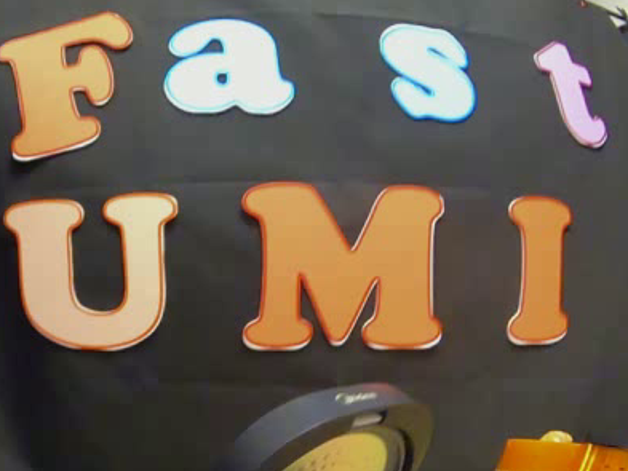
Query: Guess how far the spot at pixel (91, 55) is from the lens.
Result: 0.863 m
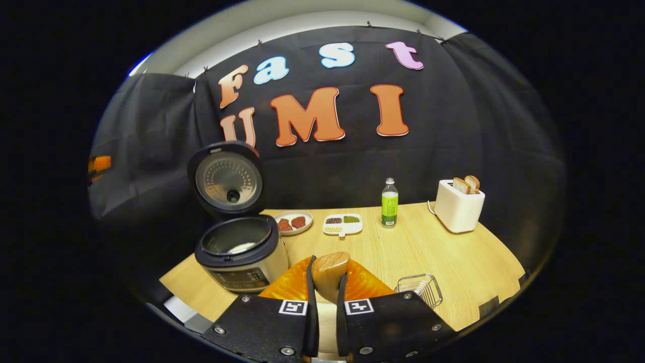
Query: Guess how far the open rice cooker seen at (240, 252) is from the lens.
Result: 0.274 m
